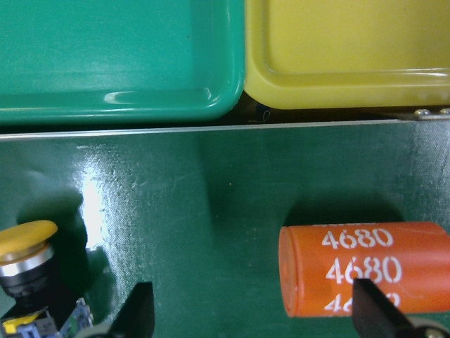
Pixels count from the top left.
Q: Could you tell me how far to the left or right the yellow button at pixel <19, 239> is from the fingers?
A) right: 12.0 cm B) left: 12.0 cm
A: B
Q: Quick one: in the hand's frame, is the yellow button at pixel <19, 239> up or down from the tool line, and how far? (Unit: cm)
A: Up: 2.0 cm.
Q: If I want the fingers aimed exactly at the orange cylinder at pixel <403, 256>, how do I shift them without going forward?
A) left: 7.5 cm, up: 1.5 cm B) right: 7.5 cm, up: 1.5 cm
A: B
Q: How far ahead of your fingertips is the yellow button at pixel <19, 239>, counting only the way the gripper faces? (Unit: cm)
A: 1.1 cm.
